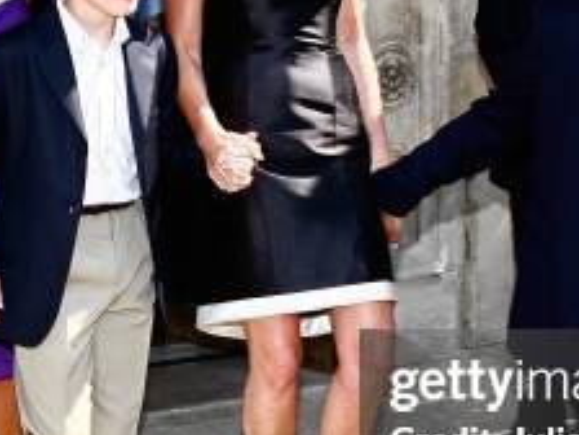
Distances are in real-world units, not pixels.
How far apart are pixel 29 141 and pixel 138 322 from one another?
533 millimetres

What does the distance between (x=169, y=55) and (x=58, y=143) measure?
451 millimetres

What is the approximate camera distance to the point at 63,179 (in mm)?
3387

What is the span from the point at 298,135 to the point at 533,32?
0.70 metres

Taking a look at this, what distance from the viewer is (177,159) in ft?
12.3

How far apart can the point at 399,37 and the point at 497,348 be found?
4.97 feet

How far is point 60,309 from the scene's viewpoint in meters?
3.44

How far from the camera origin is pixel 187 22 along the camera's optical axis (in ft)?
12.2

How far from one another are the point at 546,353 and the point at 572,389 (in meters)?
0.14

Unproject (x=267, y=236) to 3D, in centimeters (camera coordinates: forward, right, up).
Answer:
(367, -6, -5)

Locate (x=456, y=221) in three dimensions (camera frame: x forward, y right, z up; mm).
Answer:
(6557, 747, -18)

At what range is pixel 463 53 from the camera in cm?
650

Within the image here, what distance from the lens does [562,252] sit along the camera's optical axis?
10.3ft

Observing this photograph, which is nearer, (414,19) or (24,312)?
(24,312)

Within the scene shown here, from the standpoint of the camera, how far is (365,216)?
3776 mm

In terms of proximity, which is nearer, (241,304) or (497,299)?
(241,304)

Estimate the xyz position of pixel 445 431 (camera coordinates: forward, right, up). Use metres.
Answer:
(5.56, 0.59, -0.81)

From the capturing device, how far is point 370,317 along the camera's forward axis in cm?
377

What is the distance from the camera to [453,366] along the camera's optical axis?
6366mm

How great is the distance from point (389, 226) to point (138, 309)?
723 mm

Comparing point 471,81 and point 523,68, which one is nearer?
point 523,68
